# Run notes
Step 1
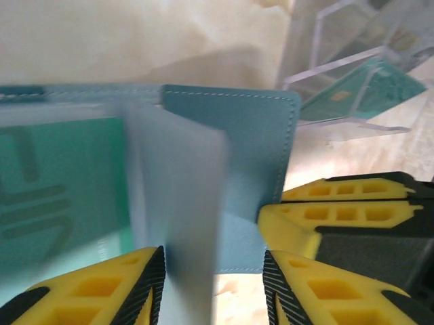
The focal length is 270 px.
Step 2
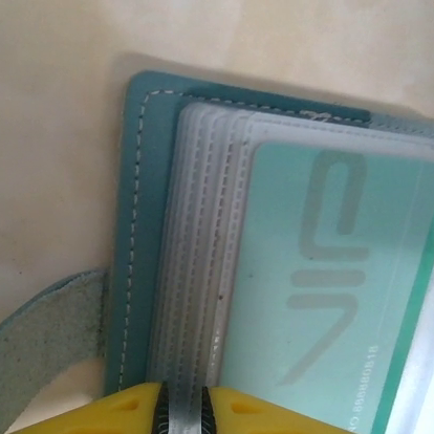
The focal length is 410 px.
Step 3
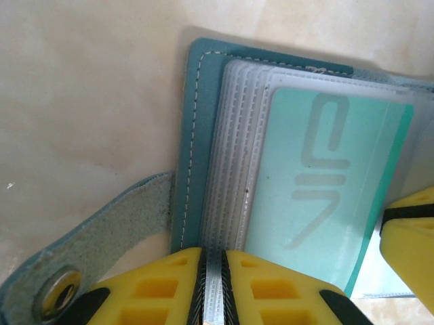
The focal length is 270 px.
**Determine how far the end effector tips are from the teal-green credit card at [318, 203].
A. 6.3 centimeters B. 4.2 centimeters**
B

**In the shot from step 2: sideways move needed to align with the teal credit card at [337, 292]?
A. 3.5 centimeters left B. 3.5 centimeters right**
B

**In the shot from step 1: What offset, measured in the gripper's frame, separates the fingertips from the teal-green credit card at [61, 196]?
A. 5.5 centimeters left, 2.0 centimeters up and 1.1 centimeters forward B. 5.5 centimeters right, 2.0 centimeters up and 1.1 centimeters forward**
A

